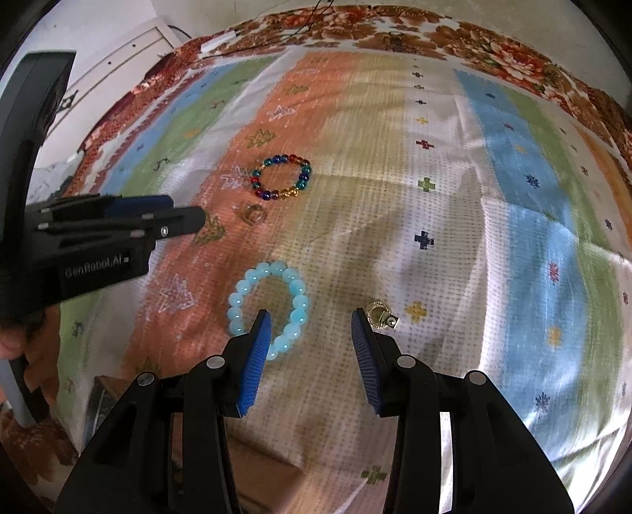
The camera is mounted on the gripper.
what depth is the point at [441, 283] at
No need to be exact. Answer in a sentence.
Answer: The camera is 16cm from the point at [441, 283].
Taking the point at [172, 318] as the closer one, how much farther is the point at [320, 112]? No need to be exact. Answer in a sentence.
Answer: The point at [320, 112] sits 10cm further back.
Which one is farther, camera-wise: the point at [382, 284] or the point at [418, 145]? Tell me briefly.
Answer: The point at [418, 145].
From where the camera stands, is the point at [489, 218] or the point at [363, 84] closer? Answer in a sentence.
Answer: The nearer one is the point at [489, 218].
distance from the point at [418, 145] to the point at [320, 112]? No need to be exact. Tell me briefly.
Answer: ~14cm
